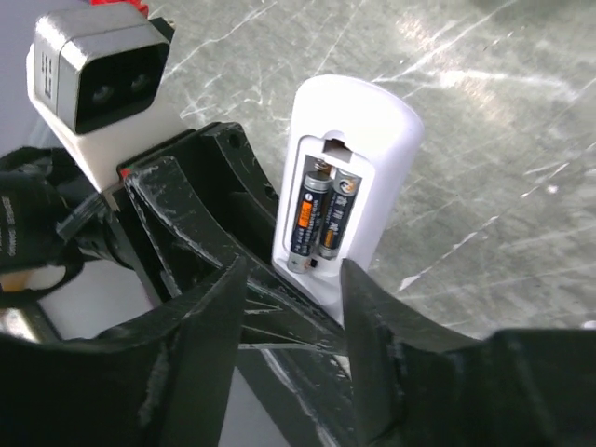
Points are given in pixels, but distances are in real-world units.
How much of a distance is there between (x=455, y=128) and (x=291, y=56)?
0.596 ft

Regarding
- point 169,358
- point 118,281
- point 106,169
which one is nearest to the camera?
point 169,358

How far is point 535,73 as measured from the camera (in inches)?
11.12

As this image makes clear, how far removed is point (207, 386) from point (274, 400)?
368 mm

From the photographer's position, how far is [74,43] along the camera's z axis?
138mm

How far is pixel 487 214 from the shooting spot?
1.008 ft

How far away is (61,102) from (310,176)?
0.364 feet

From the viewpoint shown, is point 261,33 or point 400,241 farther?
point 261,33

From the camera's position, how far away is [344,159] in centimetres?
13.2

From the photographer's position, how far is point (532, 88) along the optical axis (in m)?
0.284

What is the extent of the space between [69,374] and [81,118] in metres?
0.145

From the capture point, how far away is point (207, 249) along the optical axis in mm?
170

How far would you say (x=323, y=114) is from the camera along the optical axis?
126mm

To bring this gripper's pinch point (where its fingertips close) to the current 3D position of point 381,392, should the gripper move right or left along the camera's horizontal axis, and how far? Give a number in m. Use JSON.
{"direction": "right", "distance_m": 0.020}

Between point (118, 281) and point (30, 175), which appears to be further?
point (118, 281)

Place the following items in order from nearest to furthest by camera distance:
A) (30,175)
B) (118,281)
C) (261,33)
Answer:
(30,175) < (261,33) < (118,281)

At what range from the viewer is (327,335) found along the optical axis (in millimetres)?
169

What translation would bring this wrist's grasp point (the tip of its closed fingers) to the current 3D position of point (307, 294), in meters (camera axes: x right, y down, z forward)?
(0.007, 0.015, 0.021)

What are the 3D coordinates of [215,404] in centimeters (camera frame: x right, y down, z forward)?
(-2.5, 5.2, 10.3)

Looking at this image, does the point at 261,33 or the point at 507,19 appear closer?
the point at 507,19

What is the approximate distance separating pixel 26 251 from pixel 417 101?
0.318 metres

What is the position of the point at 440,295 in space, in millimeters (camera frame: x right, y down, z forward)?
(123, 67, 331)

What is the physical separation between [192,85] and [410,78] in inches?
10.24

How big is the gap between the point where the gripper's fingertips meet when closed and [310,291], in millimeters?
25

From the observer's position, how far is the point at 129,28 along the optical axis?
0.152 meters

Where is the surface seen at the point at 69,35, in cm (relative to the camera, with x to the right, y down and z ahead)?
(-9.0, -7.1, 13.8)

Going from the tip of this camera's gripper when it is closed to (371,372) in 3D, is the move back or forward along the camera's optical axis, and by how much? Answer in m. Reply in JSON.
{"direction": "back", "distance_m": 0.068}
